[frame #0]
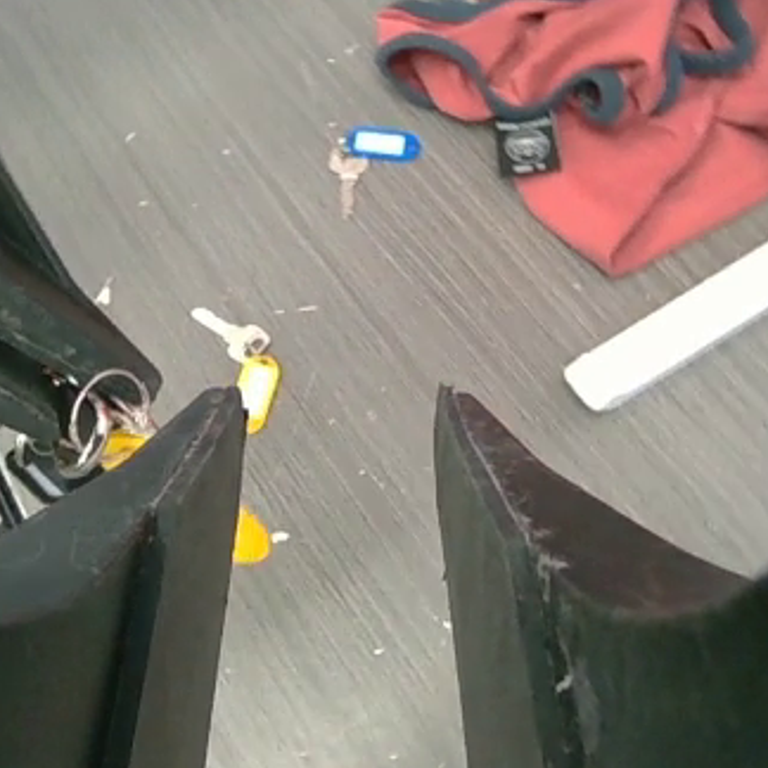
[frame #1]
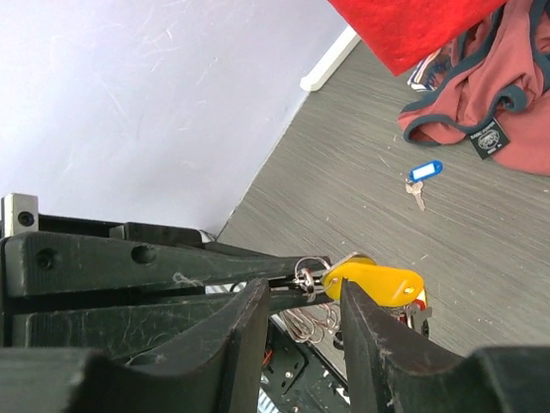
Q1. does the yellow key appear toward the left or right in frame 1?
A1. Right.

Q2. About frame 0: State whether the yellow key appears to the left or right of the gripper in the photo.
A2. Left.

